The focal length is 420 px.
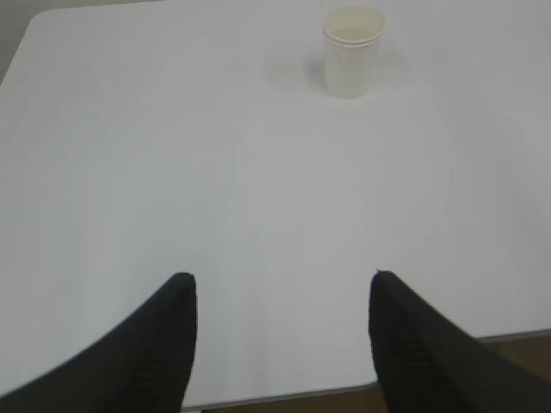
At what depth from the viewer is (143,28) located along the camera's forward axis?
2.075 feet

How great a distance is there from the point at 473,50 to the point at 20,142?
0.583m

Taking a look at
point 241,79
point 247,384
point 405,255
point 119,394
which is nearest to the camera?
point 119,394

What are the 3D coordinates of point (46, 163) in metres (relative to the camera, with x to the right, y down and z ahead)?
(-0.256, -0.032, 0.476)

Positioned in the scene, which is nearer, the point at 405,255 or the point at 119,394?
the point at 119,394

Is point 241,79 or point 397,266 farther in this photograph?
point 241,79

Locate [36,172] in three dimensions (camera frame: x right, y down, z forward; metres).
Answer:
(-0.262, -0.022, 0.469)

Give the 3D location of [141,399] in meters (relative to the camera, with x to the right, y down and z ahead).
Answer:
(-0.026, 0.040, 0.082)

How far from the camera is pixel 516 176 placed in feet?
1.456

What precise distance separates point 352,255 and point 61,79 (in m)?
0.447

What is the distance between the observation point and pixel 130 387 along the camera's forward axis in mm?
78

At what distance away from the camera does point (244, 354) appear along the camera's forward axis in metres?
0.343

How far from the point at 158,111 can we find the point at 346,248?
288 mm

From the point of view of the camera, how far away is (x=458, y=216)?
417mm

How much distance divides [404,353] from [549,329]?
1.086 feet

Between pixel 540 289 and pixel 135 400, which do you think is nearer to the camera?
pixel 135 400

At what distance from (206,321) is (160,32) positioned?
1.469ft

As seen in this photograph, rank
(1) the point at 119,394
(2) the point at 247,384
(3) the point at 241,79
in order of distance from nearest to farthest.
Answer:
(1) the point at 119,394, (2) the point at 247,384, (3) the point at 241,79

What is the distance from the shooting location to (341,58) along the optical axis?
0.484 meters

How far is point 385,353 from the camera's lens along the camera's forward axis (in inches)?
4.23

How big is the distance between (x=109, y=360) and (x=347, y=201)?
1.206ft

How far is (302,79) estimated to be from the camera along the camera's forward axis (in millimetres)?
551

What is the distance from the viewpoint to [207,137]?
0.493 metres
